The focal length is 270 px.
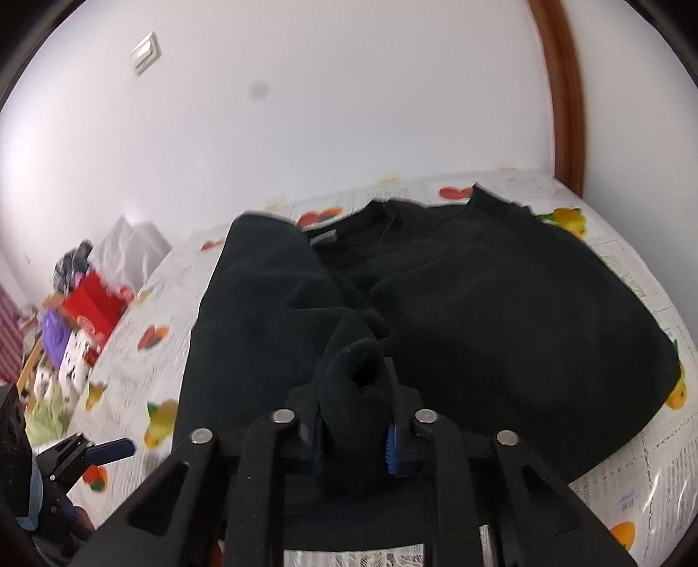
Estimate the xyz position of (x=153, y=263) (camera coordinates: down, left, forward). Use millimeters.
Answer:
(-92, 580, 611)

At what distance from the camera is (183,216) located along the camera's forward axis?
570 mm

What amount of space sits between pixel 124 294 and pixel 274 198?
22.74 inches

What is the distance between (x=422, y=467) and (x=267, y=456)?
0.146 ft

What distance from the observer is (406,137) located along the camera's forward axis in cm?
42.4

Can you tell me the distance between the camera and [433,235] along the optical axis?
275 mm

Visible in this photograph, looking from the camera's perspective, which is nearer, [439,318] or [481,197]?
[439,318]

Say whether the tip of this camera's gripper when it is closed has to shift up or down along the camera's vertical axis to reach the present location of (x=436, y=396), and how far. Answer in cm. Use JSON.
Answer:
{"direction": "down", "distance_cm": 2.5}

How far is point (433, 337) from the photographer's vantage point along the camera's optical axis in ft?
0.588

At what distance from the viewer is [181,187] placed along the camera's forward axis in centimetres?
51.3

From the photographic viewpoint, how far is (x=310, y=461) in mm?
67

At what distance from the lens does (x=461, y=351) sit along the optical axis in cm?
16.7

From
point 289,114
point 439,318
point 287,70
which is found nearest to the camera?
point 439,318

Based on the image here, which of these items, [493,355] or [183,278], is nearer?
[493,355]

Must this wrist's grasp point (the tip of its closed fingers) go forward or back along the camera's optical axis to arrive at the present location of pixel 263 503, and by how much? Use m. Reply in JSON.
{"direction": "back", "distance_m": 0.086}

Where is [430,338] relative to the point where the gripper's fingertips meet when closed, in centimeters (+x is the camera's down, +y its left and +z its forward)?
(-0.7, -5.2, 5.0)

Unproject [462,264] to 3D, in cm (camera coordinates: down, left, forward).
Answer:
(-2.8, -9.5, 22.3)

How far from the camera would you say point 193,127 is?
41.0cm

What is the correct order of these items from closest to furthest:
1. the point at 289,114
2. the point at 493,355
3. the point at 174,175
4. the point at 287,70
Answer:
the point at 493,355 → the point at 287,70 → the point at 289,114 → the point at 174,175

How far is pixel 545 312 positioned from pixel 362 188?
411 millimetres

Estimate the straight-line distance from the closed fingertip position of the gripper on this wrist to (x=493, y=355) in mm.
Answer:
97

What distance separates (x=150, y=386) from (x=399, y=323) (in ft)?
0.986

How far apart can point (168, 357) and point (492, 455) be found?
1.148 feet

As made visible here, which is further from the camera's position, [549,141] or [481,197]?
[549,141]

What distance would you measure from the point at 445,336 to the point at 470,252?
0.095 m

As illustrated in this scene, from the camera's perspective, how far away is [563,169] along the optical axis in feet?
1.242

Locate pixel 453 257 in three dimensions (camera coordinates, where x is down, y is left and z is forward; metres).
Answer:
(-0.035, -0.090, 0.230)
